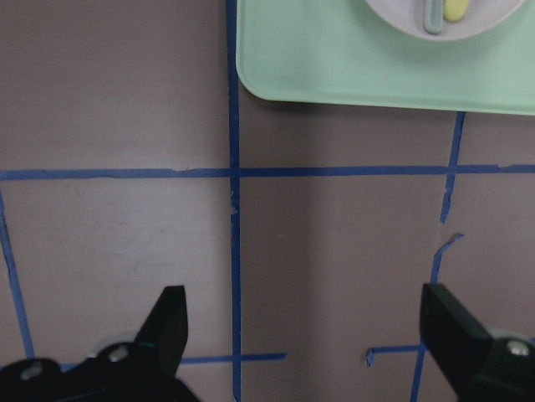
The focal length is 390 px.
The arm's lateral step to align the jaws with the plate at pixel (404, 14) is 10.4 centimeters right.
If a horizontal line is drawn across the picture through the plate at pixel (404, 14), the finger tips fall below it.
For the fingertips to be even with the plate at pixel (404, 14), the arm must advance 24.6 centimeters.
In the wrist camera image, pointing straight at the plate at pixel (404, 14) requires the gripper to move up.
